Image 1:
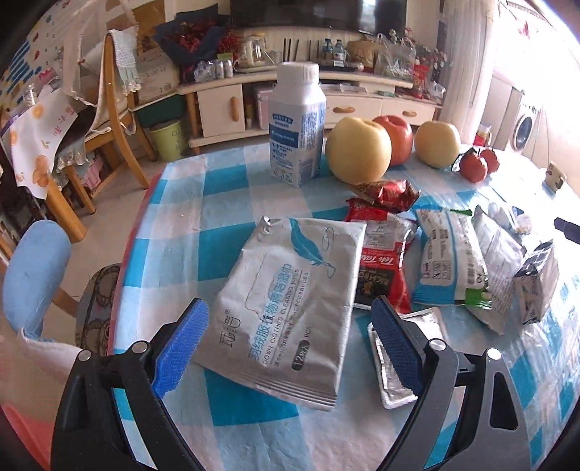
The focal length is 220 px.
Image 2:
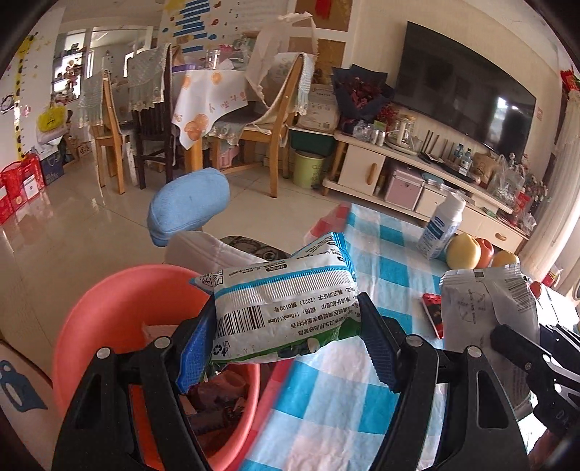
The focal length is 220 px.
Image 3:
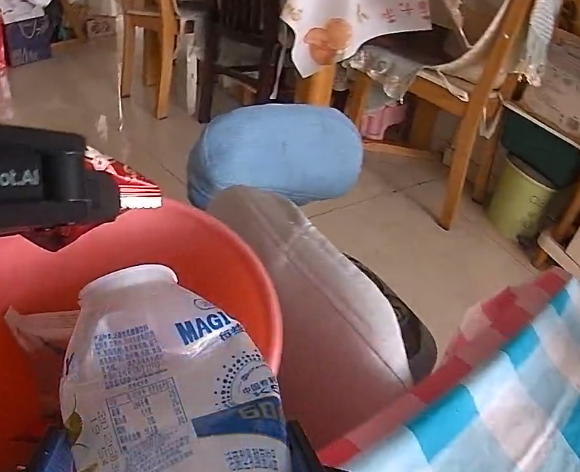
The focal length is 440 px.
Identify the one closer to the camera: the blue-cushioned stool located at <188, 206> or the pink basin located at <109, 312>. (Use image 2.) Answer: pink basin
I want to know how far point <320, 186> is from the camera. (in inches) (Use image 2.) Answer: 61.8
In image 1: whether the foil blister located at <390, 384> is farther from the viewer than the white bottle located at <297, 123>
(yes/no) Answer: No
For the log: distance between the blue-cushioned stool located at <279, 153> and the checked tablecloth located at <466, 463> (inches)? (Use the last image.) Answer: 15.7
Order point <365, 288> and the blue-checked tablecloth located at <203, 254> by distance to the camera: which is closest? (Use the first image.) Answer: point <365, 288>
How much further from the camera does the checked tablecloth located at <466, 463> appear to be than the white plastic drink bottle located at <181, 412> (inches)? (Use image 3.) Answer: 4.4
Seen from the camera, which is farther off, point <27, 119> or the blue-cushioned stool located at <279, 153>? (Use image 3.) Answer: point <27, 119>
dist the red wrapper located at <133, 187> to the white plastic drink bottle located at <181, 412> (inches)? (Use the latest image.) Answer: 3.7
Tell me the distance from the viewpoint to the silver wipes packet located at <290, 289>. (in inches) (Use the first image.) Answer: 5.7
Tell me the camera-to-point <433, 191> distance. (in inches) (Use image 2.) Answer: 47.4
